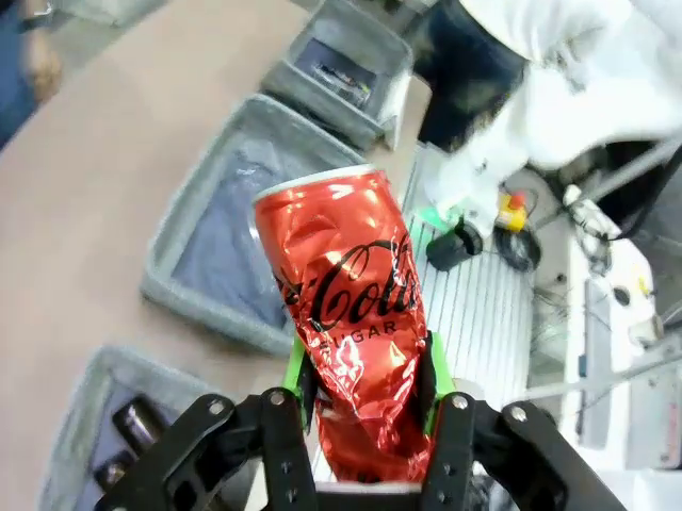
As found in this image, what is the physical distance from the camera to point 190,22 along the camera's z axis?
61.3 centimetres

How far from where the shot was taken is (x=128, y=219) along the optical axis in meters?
0.46

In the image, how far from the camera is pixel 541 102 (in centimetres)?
58.7

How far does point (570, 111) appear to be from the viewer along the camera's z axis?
55.5 centimetres

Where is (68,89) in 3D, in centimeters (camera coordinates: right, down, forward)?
(-43.8, -27.5, 46.7)

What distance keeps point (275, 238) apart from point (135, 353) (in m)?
0.28

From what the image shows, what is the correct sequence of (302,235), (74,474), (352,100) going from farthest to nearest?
1. (352,100)
2. (74,474)
3. (302,235)

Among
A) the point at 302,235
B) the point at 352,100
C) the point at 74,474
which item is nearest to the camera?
the point at 302,235

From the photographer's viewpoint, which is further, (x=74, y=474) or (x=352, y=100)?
(x=352, y=100)

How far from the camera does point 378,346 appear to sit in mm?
125

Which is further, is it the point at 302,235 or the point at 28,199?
the point at 28,199

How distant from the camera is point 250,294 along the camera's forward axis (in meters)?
0.49

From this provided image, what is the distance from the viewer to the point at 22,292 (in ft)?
1.19

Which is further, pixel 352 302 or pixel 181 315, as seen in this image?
pixel 181 315

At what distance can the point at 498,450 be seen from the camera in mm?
98

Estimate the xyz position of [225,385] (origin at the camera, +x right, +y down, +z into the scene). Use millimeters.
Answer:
(-141, 152, 440)

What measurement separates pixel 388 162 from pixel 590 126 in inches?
14.81

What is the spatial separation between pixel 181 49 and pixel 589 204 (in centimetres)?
122.7

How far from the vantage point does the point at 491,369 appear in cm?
79.6

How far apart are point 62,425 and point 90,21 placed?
2.22 m

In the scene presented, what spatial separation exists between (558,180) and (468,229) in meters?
2.28

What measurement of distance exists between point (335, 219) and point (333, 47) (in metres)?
0.74

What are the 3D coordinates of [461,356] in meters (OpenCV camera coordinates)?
(0.255, 0.201, 0.773)
